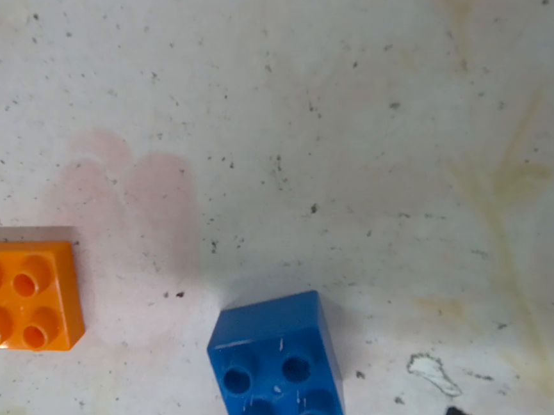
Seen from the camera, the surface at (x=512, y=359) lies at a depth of 13.3 centimetres.
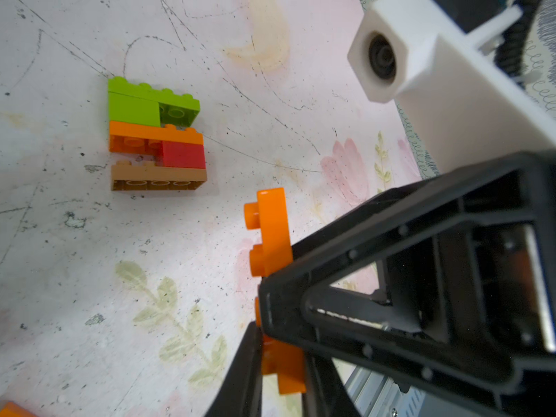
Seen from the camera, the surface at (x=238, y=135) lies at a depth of 25.3 centimetres.
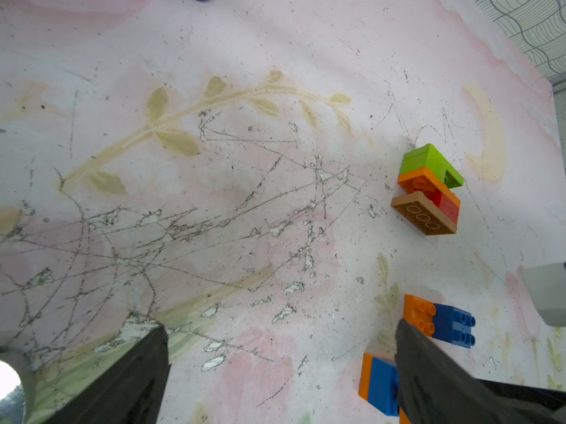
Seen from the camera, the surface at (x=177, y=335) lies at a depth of 15.0 centimetres.
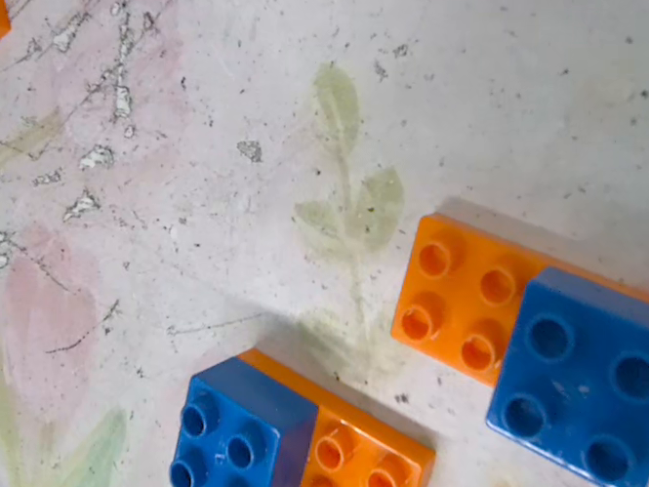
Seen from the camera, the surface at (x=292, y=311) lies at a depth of 20.3 centimetres.
